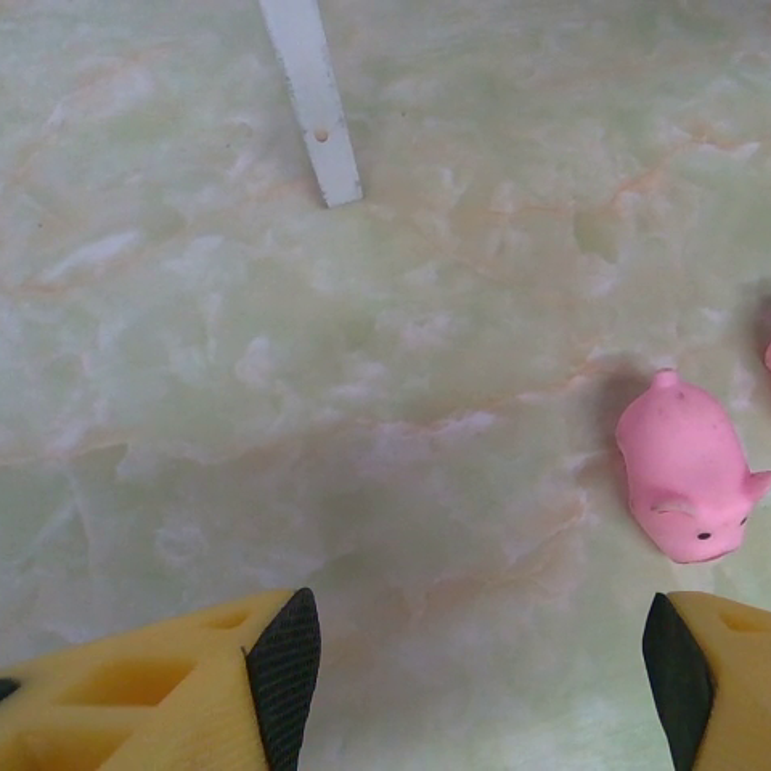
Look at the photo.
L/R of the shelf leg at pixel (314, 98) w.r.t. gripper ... Left.
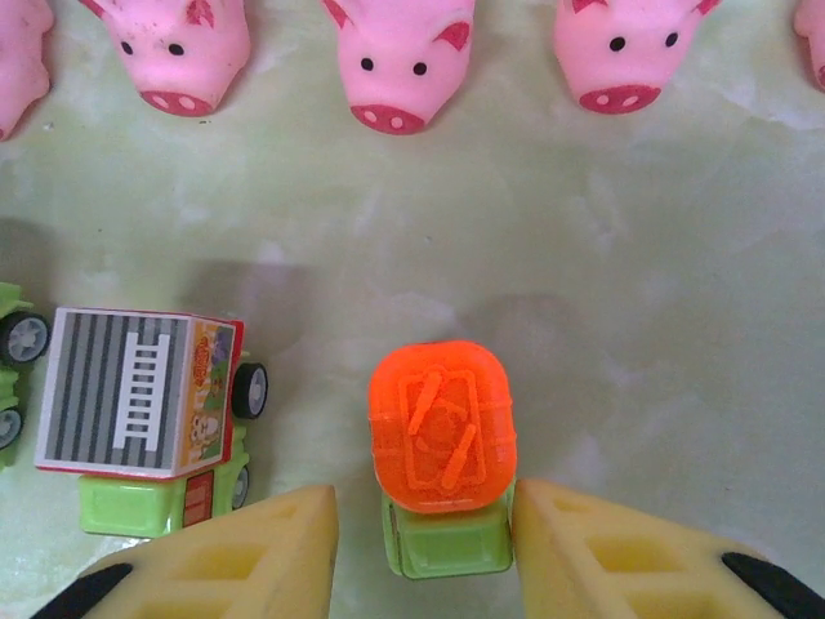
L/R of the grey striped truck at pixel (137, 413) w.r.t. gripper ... Left.
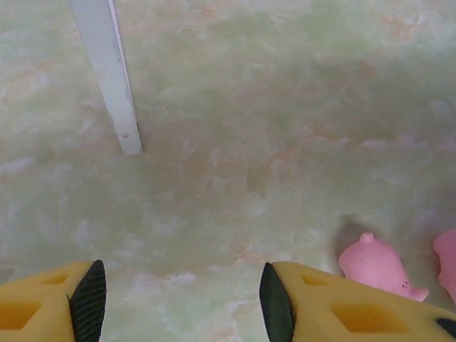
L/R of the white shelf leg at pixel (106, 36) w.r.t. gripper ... Left.
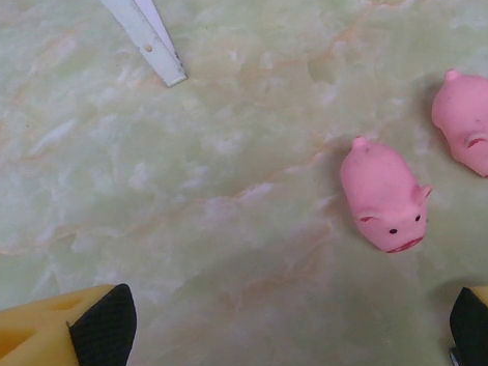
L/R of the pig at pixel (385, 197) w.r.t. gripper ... Right.
